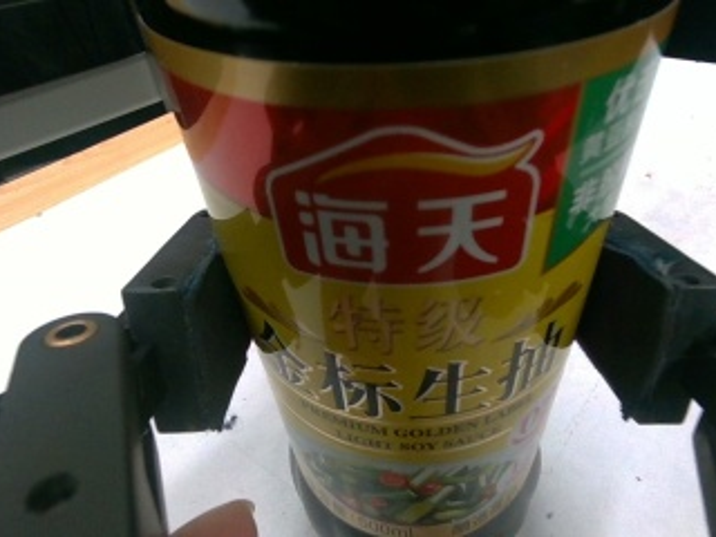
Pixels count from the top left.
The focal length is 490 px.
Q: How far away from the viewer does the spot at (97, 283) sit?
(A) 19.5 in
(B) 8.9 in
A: B
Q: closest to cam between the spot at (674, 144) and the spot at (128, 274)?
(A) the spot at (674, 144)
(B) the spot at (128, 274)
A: B
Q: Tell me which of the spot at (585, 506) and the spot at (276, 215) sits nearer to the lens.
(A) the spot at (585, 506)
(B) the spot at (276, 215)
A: B
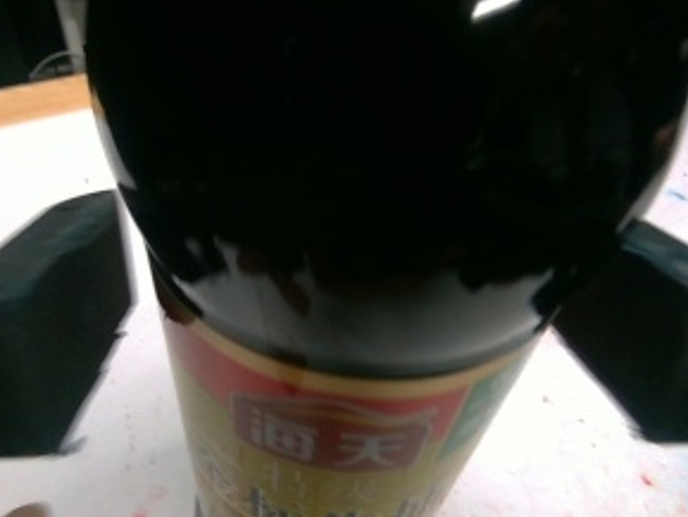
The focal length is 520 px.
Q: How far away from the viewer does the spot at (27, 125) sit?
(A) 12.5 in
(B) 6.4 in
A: A
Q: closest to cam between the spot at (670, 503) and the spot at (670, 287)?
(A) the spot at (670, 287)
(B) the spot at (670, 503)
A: A
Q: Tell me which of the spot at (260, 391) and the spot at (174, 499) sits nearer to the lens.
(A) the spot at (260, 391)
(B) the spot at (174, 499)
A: A
